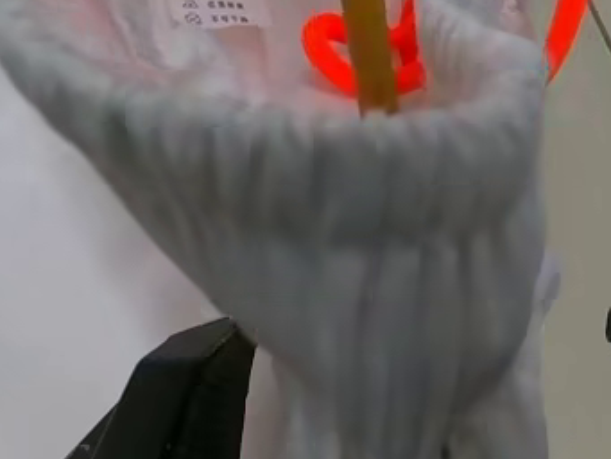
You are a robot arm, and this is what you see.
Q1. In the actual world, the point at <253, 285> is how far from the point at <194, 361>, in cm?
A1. 1.0 cm

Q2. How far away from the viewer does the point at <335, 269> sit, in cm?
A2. 6.3 cm

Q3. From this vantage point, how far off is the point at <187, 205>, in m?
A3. 0.066 m

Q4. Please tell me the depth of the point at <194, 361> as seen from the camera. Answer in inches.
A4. 2.8 in

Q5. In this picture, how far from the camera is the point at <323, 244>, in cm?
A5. 6.2 cm

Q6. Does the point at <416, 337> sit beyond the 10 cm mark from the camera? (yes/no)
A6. No

